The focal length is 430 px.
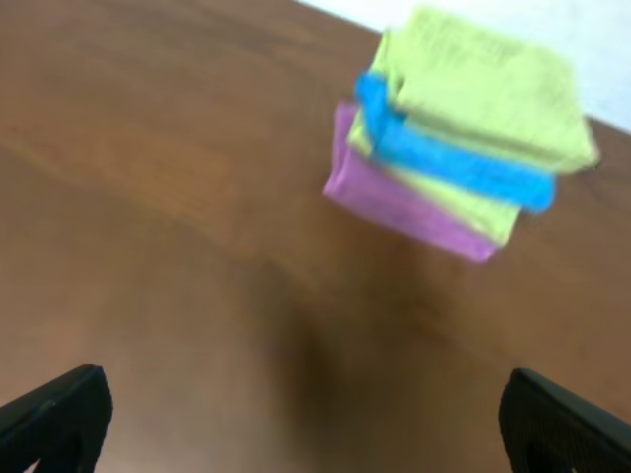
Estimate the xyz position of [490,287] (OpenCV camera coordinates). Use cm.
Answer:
(15.3, 4.4, 37.8)

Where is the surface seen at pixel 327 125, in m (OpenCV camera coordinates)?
(0.012, -0.114, 0.439)

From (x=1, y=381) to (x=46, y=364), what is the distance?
0.028m

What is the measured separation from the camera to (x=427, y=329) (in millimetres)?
348

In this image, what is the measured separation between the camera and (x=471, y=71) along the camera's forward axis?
0.330 meters

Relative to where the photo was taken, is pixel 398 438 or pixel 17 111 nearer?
pixel 398 438

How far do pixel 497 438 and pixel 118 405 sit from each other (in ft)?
0.886

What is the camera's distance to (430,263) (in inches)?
14.94

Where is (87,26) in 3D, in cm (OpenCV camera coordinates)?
(-24.7, -22.7, 45.1)

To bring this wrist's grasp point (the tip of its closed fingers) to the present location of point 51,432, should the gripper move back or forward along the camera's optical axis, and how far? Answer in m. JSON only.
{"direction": "back", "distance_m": 0.021}

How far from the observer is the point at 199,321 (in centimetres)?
31.8

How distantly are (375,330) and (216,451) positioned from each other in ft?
0.476

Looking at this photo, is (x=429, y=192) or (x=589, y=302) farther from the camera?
(x=589, y=302)

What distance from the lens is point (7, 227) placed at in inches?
12.86

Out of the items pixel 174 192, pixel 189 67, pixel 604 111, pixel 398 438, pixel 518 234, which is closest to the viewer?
pixel 398 438

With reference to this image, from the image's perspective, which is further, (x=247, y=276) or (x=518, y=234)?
(x=518, y=234)

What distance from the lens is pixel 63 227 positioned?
335mm

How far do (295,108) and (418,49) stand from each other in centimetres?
15.1

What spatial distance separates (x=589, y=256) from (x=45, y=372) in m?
0.471

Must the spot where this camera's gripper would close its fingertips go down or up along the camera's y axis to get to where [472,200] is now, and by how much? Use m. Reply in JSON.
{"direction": "up", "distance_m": 0.063}

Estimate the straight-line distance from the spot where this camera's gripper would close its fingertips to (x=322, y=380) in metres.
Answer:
0.230

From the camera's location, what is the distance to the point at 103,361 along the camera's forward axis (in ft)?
0.960

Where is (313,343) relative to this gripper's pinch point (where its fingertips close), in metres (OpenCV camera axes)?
(0.002, 0.048, 0.230)

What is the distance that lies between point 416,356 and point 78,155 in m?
0.335

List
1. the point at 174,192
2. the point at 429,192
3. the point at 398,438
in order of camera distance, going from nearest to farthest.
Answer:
the point at 398,438 < the point at 429,192 < the point at 174,192

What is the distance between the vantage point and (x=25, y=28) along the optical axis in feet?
1.426

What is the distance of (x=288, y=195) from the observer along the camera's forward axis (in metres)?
0.388
